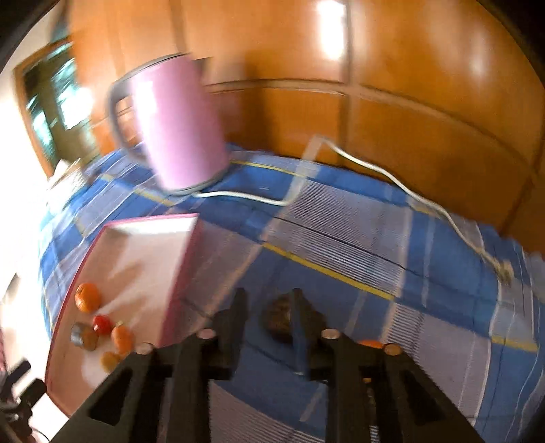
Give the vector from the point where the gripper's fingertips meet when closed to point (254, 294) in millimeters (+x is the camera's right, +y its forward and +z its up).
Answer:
(-14, 83, -23)

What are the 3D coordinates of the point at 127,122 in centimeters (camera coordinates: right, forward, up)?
(-58.6, 63.1, 48.3)

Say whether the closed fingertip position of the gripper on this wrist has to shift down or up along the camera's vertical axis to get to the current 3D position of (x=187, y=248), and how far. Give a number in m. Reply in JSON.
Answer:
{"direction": "up", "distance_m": 0.025}

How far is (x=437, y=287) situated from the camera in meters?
0.188

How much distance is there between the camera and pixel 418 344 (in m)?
0.153

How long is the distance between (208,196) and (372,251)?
257 mm

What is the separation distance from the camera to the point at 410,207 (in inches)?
10.29

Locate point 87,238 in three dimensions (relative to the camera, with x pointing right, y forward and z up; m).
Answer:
(-0.369, 0.313, 0.000)

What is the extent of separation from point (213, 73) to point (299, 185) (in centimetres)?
33.3

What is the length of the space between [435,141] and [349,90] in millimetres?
166

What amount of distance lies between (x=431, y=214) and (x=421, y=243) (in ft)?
0.174

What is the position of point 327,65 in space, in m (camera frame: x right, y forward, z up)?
(0.098, 0.246, 0.282)

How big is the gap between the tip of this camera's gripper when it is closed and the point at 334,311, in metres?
0.099

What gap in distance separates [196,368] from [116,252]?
298 millimetres

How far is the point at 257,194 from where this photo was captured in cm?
32.0

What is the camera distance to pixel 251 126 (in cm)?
41.1

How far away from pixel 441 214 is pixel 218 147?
1.261 feet

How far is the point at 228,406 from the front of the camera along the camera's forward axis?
0.137m

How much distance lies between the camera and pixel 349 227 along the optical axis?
0.857ft

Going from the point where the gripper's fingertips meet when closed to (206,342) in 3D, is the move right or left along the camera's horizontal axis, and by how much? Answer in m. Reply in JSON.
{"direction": "left", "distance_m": 0.024}

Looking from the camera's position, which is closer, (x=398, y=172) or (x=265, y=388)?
(x=265, y=388)

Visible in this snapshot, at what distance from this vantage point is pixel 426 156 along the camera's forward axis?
0.841 ft

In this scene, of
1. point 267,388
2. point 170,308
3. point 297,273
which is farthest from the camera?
point 297,273

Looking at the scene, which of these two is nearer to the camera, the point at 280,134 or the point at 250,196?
the point at 250,196

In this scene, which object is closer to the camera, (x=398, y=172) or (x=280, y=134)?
(x=398, y=172)

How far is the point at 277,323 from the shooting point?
0.574 feet

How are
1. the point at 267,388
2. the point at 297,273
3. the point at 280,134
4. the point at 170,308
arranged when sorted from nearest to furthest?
the point at 267,388
the point at 170,308
the point at 297,273
the point at 280,134
